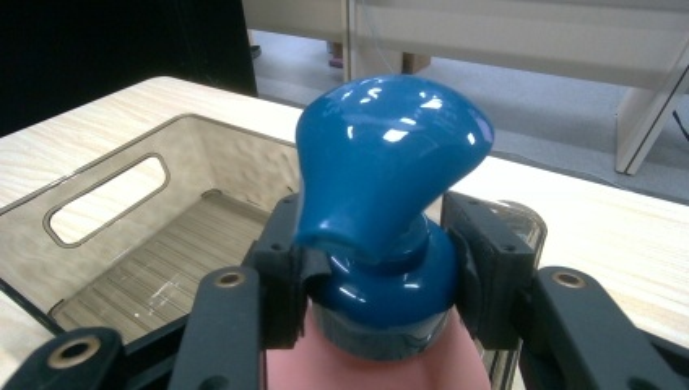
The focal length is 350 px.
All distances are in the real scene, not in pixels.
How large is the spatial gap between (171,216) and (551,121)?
177.5cm

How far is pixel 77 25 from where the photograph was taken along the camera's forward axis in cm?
97.4

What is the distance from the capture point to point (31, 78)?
2.961 feet

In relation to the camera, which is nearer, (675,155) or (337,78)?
(675,155)

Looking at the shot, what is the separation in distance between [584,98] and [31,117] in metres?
2.231

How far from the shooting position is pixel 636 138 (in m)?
1.234

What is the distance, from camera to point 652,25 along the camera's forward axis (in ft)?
3.413

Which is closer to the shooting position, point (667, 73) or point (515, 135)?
point (667, 73)

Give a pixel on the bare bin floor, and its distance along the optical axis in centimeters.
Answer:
[164,262], 25.7 centimeters

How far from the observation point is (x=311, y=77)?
2178 millimetres

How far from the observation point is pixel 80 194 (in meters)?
0.223

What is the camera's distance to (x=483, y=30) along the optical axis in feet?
4.182

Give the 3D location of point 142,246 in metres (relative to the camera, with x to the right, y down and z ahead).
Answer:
(-0.155, 0.039, 0.270)

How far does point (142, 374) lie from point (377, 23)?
1.612m

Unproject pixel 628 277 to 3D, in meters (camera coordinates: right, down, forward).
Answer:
(0.188, 0.054, 0.232)

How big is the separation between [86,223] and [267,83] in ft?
6.527

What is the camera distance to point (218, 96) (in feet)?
1.588

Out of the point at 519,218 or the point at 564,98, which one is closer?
the point at 519,218
